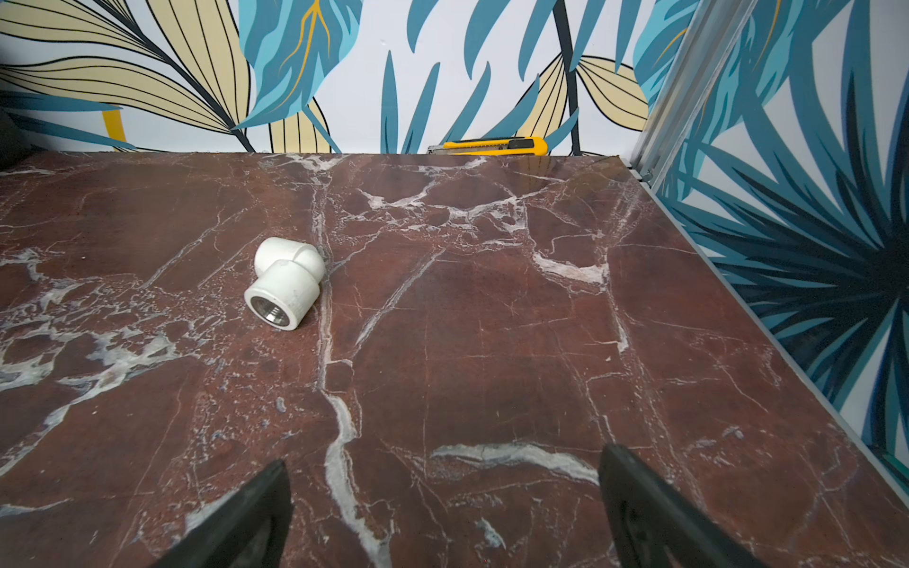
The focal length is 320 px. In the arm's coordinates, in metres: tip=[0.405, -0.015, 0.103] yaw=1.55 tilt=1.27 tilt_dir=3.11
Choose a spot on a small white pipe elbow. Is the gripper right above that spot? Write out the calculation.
Small white pipe elbow: at (289, 265)
Where the gripper would land: (441, 529)
Error right in the picture ≈ -0.110 m
Error up in the picture ≈ 0.132 m
Picture right, in the arm's axes = (cos(yaw), sin(yaw)) = (cos(1.55), sin(1.55)) = (0.021, 1.000)
Picture up, in the arm's axes = (-sin(yaw), cos(yaw)) = (-1.000, 0.021)
Move = error right * picture right + error up * picture up = -0.110 * (0.021, 1.000) + 0.132 * (-1.000, 0.021) = (-0.134, -0.107) m
Target = tip + move = (0.405, -0.015) + (-0.134, -0.107) = (0.271, -0.122) m
Distance to move = sqrt((-0.134)^2 + (-0.107)^2) = 0.171 m
Lined up (within 0.02 m)? 0.171 >= 0.02, so no
